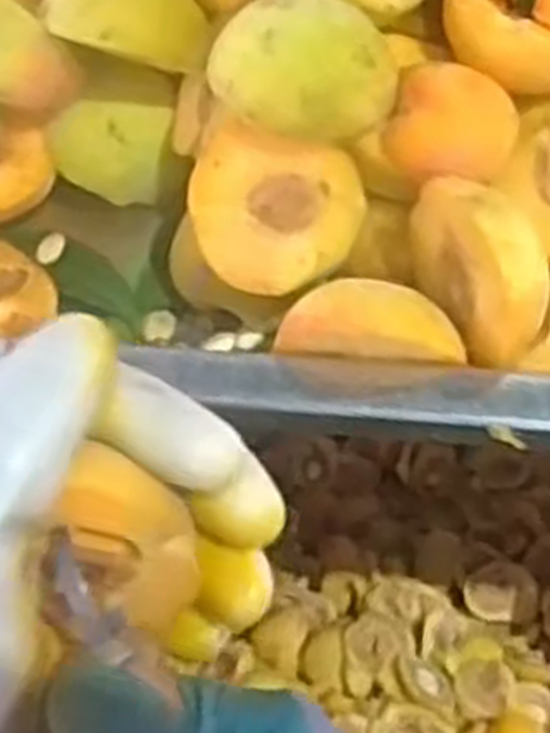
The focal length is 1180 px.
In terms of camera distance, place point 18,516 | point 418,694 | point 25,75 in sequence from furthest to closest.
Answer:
point 418,694, point 25,75, point 18,516

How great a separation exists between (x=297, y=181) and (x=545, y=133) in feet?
0.317

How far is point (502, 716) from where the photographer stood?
62.1 centimetres

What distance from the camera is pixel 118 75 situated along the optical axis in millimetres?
489

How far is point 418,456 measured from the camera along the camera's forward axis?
0.860 metres

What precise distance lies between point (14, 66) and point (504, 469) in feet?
1.594

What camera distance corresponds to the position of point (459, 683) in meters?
0.633

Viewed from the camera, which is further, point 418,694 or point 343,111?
point 418,694

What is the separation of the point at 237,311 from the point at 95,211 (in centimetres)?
8.6

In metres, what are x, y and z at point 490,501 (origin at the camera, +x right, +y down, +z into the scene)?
(0.148, 0.092, 0.805)

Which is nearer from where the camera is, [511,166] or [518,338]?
[518,338]

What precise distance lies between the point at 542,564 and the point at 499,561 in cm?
2.7

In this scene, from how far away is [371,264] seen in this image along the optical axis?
44.7 centimetres

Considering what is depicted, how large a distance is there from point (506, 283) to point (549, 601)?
1.279 ft

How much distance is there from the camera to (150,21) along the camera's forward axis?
44.4 cm

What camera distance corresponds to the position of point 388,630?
26.25 inches

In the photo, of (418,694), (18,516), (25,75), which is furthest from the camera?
(418,694)

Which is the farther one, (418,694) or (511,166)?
(418,694)

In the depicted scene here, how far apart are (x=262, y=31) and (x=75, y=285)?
142 mm

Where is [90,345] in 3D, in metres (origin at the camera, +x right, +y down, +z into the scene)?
(-0.046, -0.005, 0.304)

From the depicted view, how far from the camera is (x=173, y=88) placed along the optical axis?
1.622 ft

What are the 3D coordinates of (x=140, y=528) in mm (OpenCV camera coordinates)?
(-34, 42, 314)

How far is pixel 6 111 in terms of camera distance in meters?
0.493
